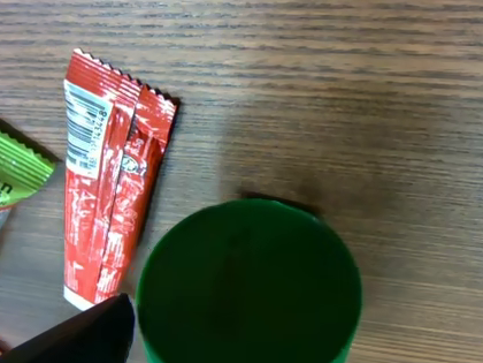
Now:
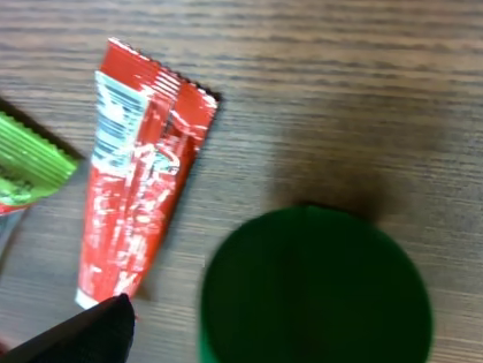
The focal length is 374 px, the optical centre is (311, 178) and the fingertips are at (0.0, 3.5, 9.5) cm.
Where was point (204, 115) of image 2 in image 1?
[164, 119]
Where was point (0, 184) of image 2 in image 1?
out of view
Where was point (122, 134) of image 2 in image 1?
[90, 138]
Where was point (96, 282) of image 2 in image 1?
[79, 279]
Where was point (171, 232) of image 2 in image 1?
[148, 229]
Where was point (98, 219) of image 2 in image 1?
[76, 218]
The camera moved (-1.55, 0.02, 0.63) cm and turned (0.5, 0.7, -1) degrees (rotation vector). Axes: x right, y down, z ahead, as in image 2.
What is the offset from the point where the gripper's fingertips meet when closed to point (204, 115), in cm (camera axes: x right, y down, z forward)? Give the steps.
Match in image 1: (164, 119)
Lens distortion: small
Corrected for the turn = (164, 119) rotated by (-0.5, -0.7, 1) degrees = (160, 119)
Shift in x = 160 - 204 = -44 px
Pixels from centre = 160 - 311 = -151 px
Depth = (focal length * move right - pixels from centre * move ahead) / shift = (374 * (-1.55) - (-151) * 0.63) / (-44) = (-579.7 - (-95.13)) / (-44) = -484.57 / (-44) = 11.0 cm
Right of the camera = (x - centre x) * depth / focal length = (204 - 311) * 11.0 / 374 = -3.1 cm
Down from the camera = (y - centre y) * depth / focal length = (115 - 178) * 11.0 / 374 = -1.9 cm
From the fingertips = (right, down, depth) - fingertips = (-3.1, -1.9, 11.0) - (0.0, 3.5, 9.5) = (-3.1, -5.4, 1.5) cm
If I closed now, would that point be between the fingertips? no
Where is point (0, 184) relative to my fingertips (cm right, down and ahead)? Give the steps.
Match in image 1: out of view, so can't triangulate
Depth ≈ 12.9 cm
Right of the camera ≈ -10.9 cm
Down from the camera ≈ 0.2 cm
From the fingertips = (right, down, depth) - fingertips = (-10.9, 0.2, 12.9) - (0.0, 3.5, 9.5) = (-10.9, -3.3, 3.4) cm
If I closed now, would that point be between the fingertips? no
